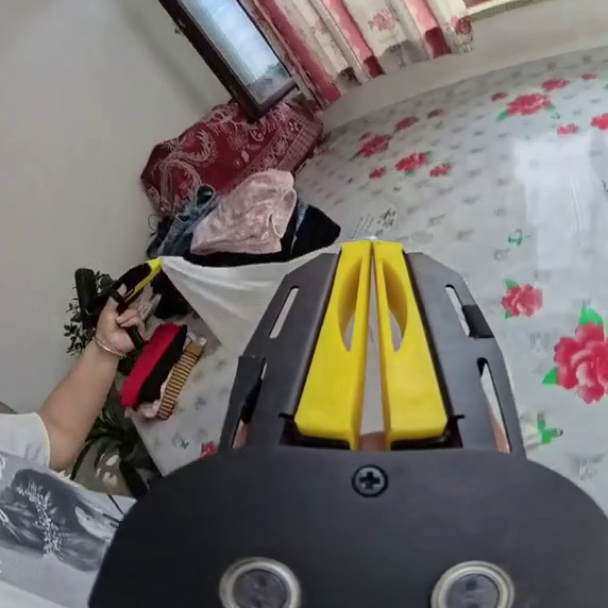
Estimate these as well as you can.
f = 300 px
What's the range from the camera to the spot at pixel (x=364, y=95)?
1566 millimeters.

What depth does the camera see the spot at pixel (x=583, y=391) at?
342 millimeters.

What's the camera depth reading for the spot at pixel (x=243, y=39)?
1643 millimeters.

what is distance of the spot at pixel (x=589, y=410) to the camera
320 millimeters.

